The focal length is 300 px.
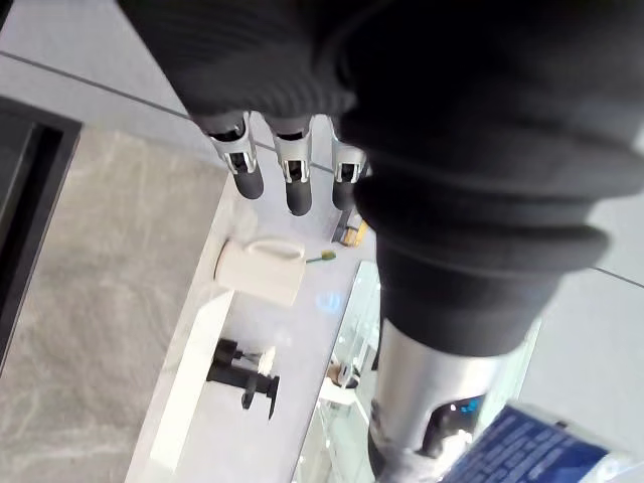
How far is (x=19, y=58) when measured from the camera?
0.611 metres

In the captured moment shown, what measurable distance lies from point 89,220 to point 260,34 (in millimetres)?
284

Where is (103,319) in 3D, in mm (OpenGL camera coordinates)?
(-203, -61, -276)

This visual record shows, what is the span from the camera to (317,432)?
2.596 ft

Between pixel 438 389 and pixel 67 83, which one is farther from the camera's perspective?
pixel 67 83

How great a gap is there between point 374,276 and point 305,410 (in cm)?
39.0

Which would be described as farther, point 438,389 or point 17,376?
point 17,376

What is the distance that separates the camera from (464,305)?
0.060 m

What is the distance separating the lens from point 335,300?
31.14 inches

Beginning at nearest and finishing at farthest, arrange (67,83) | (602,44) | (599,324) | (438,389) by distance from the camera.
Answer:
1. (602,44)
2. (438,389)
3. (67,83)
4. (599,324)

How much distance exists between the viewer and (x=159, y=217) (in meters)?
0.281

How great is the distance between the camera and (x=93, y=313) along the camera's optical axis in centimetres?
27.4

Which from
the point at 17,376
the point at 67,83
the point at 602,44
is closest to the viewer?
the point at 602,44

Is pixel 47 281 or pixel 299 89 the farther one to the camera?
pixel 47 281

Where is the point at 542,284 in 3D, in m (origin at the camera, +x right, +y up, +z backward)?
(0.042, -0.006, -0.060)

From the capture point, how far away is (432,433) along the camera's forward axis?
0.077 metres

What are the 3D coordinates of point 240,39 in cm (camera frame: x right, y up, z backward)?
(-1.9, 4.5, -6.5)

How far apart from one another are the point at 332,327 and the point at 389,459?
28.50 inches

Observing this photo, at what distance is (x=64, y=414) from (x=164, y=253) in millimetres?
168

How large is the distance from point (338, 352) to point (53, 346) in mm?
612

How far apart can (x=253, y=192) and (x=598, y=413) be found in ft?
4.363

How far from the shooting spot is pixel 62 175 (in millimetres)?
261

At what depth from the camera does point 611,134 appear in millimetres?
50
